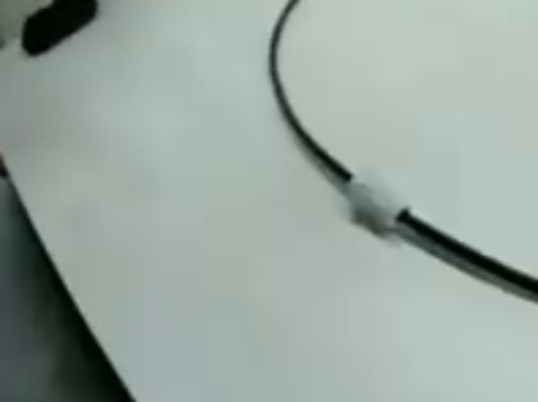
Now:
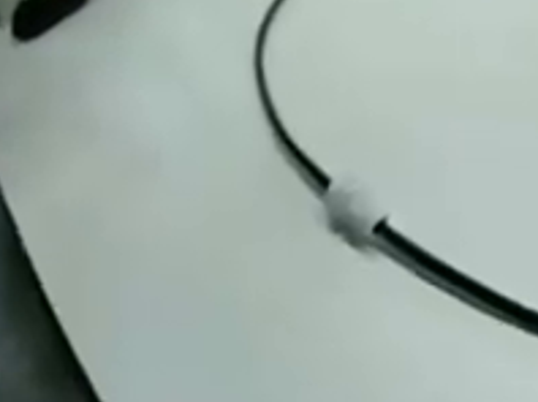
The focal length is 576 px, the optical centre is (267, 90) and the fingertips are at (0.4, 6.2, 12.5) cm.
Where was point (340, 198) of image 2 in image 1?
[362, 191]
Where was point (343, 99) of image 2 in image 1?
[358, 98]
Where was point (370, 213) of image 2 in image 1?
[392, 204]
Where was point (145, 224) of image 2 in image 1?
[168, 225]
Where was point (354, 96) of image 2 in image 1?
[368, 95]
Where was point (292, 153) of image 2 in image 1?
[312, 151]
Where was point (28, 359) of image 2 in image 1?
[58, 366]
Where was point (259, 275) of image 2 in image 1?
[285, 268]
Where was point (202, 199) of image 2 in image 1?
[224, 198]
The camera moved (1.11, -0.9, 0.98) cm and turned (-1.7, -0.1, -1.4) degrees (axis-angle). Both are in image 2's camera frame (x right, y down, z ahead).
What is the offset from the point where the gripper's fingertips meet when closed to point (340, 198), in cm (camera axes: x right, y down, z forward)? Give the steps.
Match in image 1: (362, 191)
Lens distortion: small
With the camera's turn undone = (362, 191) rotated by (1.7, 0.1, 1.4) degrees = (360, 176)
Parallax in y = 176 − 198 = -22 px
Pixels from centre = 176 − 90 = 86 px
Depth = (focal length × move down − pixels from centre × move ahead) ÷ parallax = (576 × (-0.9) − 86 × 0.98) ÷ (-22) = (-518.4 − 84.28) ÷ (-22) = -602.68 ÷ (-22) = 27.4 cm
Right of the camera = (x − centre x) × depth ÷ focal length = (340 − 267) × 27.4 ÷ 576 = 3.5 cm
Down from the camera = (y − centre y) × depth ÷ focal length = (198 − 90) × 27.4 ÷ 576 = 5.1 cm
From the fingertips = (right, down, depth) − fingertips = (3.5, 5.1, 27.4) − (0.4, 6.2, 12.5) = (3.1, -1.1, 14.9) cm
Is that point where the fingertips would close? no
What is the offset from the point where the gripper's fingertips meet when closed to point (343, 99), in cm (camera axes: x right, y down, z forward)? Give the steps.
Match in image 1: (358, 98)
Lens distortion: small
With the camera's turn undone = (358, 98) rotated by (1.7, 0.1, 1.4) degrees = (359, 83)
Parallax in x = 359 − 343 = 16 px
Pixels from centre = 359 − 267 = 92 px
Depth = (focal length × move right − pixels from centre × move ahead) ÷ parallax = (576 × 1.11 − 92 × 0.98) ÷ 16 = (639.36 − 90.16) ÷ 16 = 549.2 ÷ 16 = 34.3 cm
Right of the camera = (x − centre x) × depth ÷ focal length = (343 − 267) × 34.3 ÷ 576 = 4.5 cm
Down from the camera = (y − centre y) × depth ÷ focal length = (99 − 90) × 34.3 ÷ 576 = 0.5 cm
From the fingertips = (right, down, depth) − fingertips = (4.5, 0.5, 34.3) − (0.4, 6.2, 12.5) = (4.1, -5.7, 21.8) cm
Is that point where the fingertips would close? no
